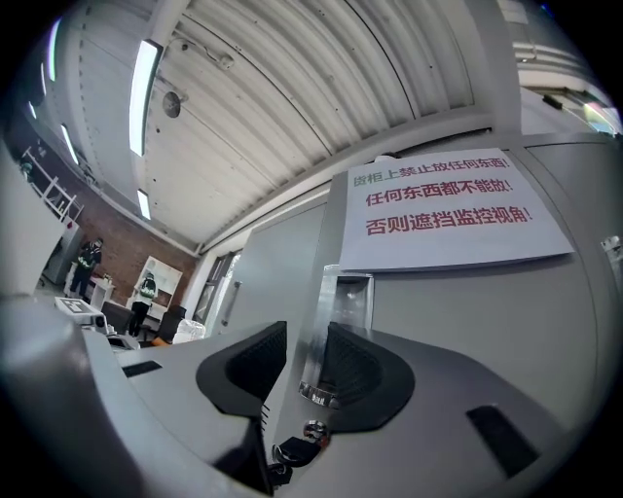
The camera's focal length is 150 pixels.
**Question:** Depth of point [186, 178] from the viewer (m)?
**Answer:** 1.591 m

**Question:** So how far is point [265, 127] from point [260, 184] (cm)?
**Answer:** 65.9 cm

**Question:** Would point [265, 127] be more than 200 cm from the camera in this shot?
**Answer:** Nope

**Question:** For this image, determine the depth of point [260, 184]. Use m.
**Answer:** 1.572 m

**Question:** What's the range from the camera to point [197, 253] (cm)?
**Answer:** 364.8 cm

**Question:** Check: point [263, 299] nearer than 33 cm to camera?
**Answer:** Yep

